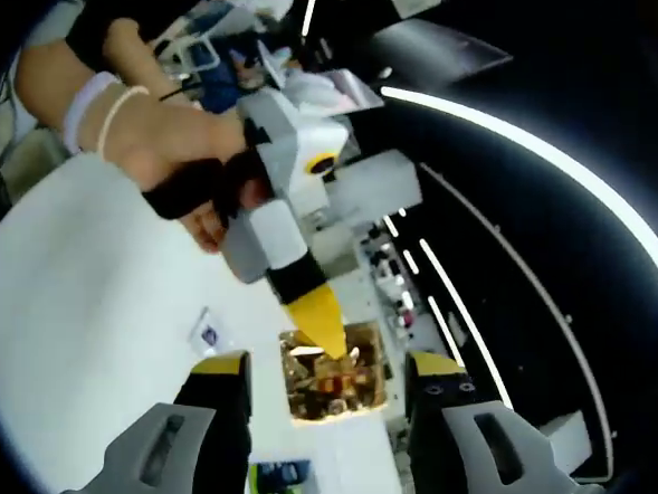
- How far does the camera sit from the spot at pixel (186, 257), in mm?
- Roughly 263mm from the viewpoint.
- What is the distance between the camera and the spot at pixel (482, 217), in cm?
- I'd estimate 280.8cm.
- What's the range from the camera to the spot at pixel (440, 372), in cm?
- 8.1cm or so.
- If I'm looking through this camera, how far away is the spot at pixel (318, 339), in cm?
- Approximately 12.1cm.
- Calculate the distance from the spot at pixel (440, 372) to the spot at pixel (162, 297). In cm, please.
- ~25.4cm
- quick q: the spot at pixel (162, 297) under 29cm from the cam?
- Yes.
